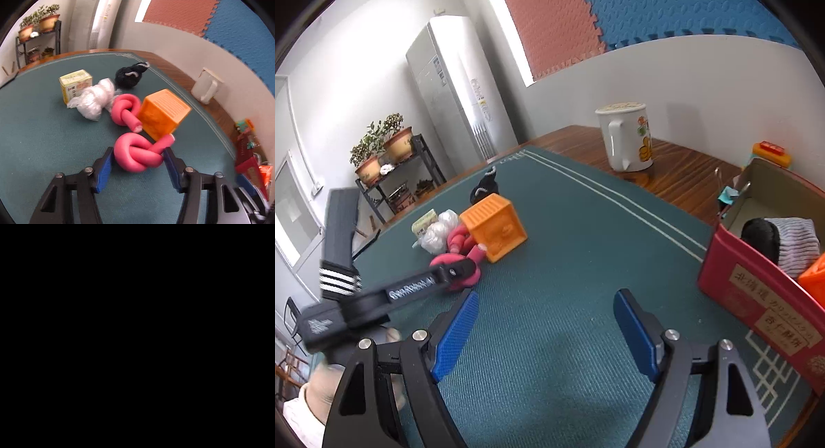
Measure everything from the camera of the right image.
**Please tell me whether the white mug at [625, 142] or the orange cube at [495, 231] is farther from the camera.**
The white mug lies farther out.

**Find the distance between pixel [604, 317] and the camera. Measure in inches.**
5.7 in or so.

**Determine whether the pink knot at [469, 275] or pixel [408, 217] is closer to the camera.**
The pink knot at [469, 275] is closer.

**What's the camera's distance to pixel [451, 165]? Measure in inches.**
About 61.1 in from the camera.

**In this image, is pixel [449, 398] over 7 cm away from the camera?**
yep

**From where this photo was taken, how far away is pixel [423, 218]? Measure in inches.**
I'd say 12.6 in.

